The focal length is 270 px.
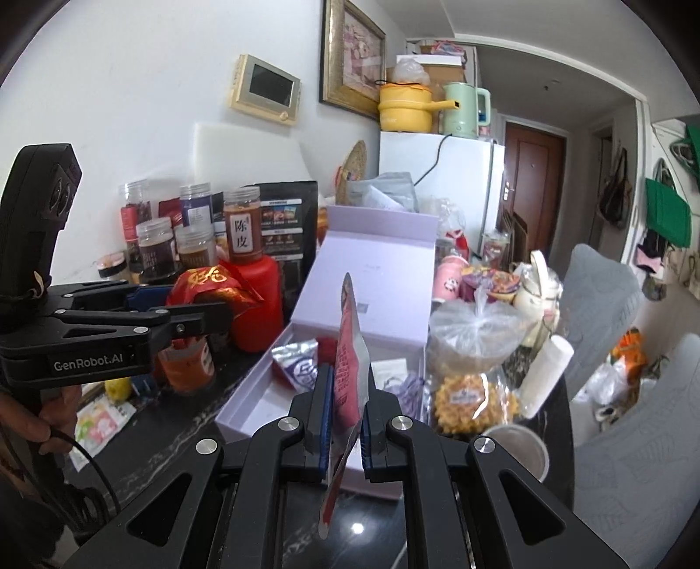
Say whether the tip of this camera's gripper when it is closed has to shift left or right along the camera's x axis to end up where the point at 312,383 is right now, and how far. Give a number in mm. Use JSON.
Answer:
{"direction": "left", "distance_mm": 41}

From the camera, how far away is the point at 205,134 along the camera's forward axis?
1.422 ft

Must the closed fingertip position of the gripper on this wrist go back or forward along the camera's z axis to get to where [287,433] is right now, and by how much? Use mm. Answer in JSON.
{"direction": "back", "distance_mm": 59}

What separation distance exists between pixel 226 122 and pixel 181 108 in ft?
0.405

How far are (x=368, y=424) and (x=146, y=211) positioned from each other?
47.4cm

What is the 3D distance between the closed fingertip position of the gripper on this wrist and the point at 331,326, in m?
0.297

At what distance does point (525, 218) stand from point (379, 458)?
158.29 inches

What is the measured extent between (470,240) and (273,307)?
33.28 inches

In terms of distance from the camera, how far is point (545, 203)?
2749 mm

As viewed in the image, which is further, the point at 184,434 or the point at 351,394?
the point at 184,434

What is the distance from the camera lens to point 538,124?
2.251 metres

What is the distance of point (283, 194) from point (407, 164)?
702 millimetres

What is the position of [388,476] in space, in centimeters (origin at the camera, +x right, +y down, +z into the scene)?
(1.2, 4.9, 6.3)

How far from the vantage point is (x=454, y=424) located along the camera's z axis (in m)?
0.294

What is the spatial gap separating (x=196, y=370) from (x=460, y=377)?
372 millimetres

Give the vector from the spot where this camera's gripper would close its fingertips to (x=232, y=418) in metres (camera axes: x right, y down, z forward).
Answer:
(-0.138, 0.109, 0.158)

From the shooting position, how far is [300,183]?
17.98 inches

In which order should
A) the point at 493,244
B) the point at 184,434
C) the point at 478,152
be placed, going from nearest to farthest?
the point at 184,434, the point at 493,244, the point at 478,152

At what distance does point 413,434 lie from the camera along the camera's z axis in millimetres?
68

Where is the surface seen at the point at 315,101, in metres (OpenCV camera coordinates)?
(-0.090, -0.627, 0.686)

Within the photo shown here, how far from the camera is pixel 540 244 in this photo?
299.3 cm

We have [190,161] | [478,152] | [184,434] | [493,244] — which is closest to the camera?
[184,434]

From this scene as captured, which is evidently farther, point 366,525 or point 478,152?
point 478,152

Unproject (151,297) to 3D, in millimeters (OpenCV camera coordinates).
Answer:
(-134, -1, 153)

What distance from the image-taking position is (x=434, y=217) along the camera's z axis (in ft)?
1.554

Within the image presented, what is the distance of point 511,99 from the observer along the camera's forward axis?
1882mm

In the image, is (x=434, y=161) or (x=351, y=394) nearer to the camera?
(x=351, y=394)
